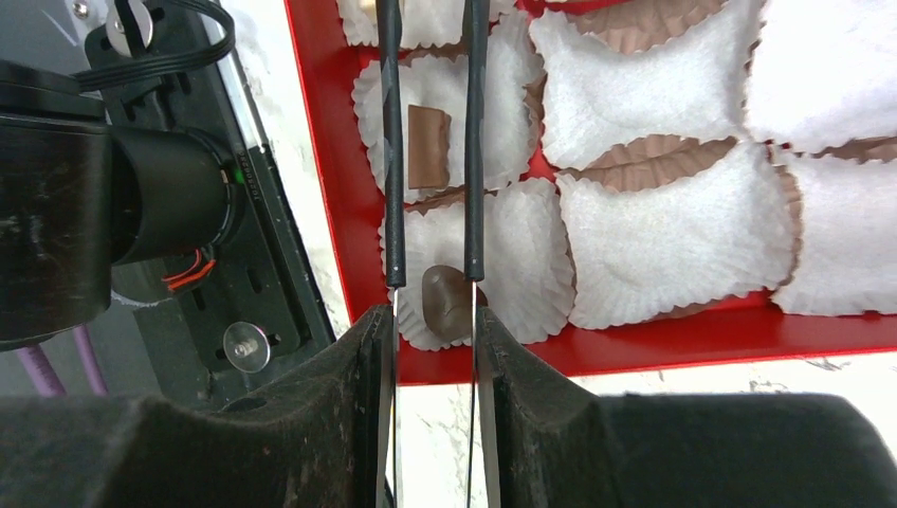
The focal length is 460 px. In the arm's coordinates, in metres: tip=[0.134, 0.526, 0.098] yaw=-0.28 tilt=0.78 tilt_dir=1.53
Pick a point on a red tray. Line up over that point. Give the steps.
Red tray: pixel (739, 332)
Where the gripper would land: (468, 284)
Offset right in the image ≈ 0.103 m
Offset up in the image ≈ -0.012 m
Image right, in the arm's axes = (cos(yaw), sin(yaw)) = (cos(-0.28), sin(-0.28)) = (0.961, -0.276)
Image up, in the arm's axes = (-sin(yaw), cos(yaw)) = (0.276, 0.961)
Move = offset right * image right + offset up * image up = 0.103 * (0.961, -0.276) + (-0.012) * (0.276, 0.961) = (0.096, -0.040) m
New position = tip + move = (0.134, 0.526) + (0.096, -0.040) = (0.230, 0.486) m
Distance to move = sqrt(0.096^2 + (-0.040)^2) = 0.104 m
Lined up before moving (within 0.02 m)? 0.104 >= 0.02, so no
